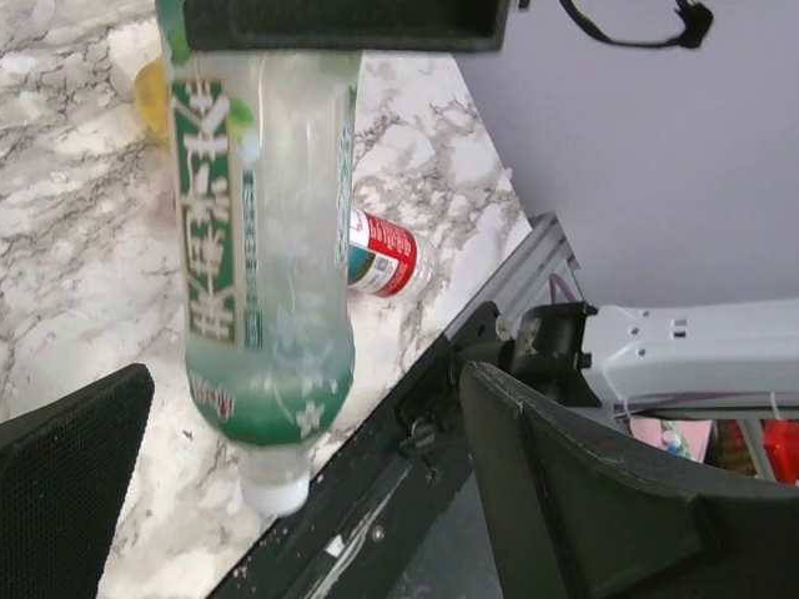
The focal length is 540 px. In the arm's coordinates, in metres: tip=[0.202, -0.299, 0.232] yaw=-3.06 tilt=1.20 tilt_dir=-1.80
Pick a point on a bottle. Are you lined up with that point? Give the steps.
Bottle: pixel (261, 105)
Where the gripper would land if lowered straight down: (222, 384)
Error right in the picture ≈ -0.018 m (as if seen from straight overhead; perspective puts the point's pixel right of the landing spot)
Error up in the picture ≈ 0.074 m
Picture right, in the arm's axes = (cos(yaw), sin(yaw)) = (cos(-3.06), sin(-3.06)) = (-0.997, -0.082)
Picture up, in the arm's axes = (-sin(yaw), cos(yaw)) = (0.082, -0.997)
Move = error right × picture right + error up × picture up = -0.018 × (-0.997, -0.082) + 0.074 × (0.082, -0.997) = (0.024, -0.072) m
New position = tip + move = (0.202, -0.299) + (0.024, -0.072) = (0.226, -0.371) m
Length of the move = √(0.024² + (-0.072)²) = 0.076 m
Lined up (within 0.02 m)? 0.076 ≥ 0.02, so no
